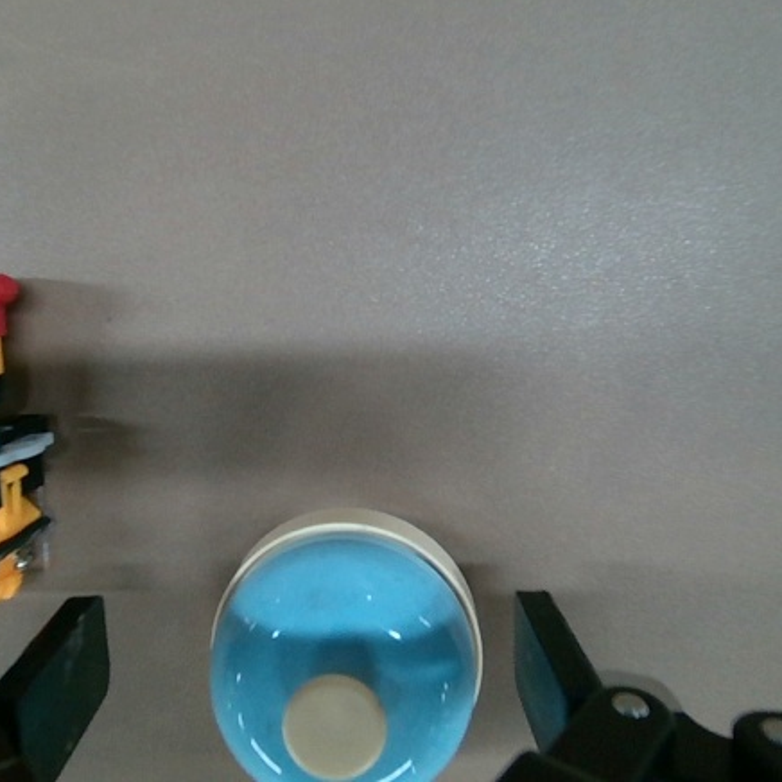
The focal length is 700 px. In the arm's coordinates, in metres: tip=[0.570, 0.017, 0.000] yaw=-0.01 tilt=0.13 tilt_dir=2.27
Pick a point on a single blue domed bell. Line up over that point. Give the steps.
Single blue domed bell: at (343, 646)
Where the gripper would land: (309, 607)
Gap right in the picture ≈ 0.011 m
Gap up in the picture ≈ 0.001 m
Picture right, in the arm's axes = (cos(yaw), sin(yaw)) = (cos(-0.01), sin(-0.01)) = (1.000, -0.010)
Picture up, in the arm's axes = (-sin(yaw), cos(yaw)) = (0.010, 1.000)
Move = gap right × picture right + gap up × picture up = 0.011 × (1.000, -0.010) + 0.001 × (0.010, 1.000) = (0.011, 0.001) m
Goal = tip + move = (0.570, 0.017) + (0.011, 0.001) = (0.581, 0.018) m
Distance to move = √(0.011² + 0.001²) = 0.011 m
Lined up to begin with (within 0.02 m)? 0.011 < 0.02, so yes
